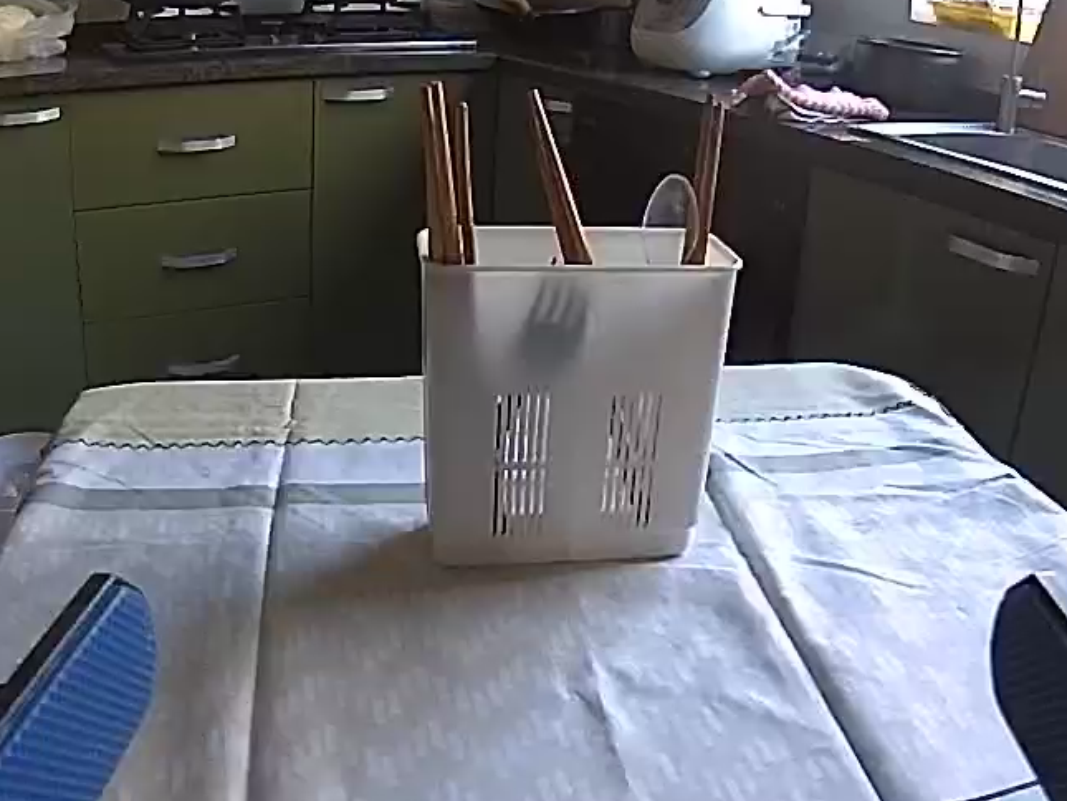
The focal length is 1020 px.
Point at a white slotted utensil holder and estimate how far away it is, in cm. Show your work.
Pixel: (576, 389)
Opposite edges: (424, 394), (715, 394)
Size in the image = 715 − 424 = 291 px
Real size ≈ 13.5 cm
Depth = focal length × real size ÷ size in the image = 1020 × 13.5 ÷ 291 = 47.3 cm
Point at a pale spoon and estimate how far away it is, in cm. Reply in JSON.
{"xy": [667, 207], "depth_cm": 49.9}
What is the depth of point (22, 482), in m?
1.547
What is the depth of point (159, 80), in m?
1.683
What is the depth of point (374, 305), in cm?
207.4
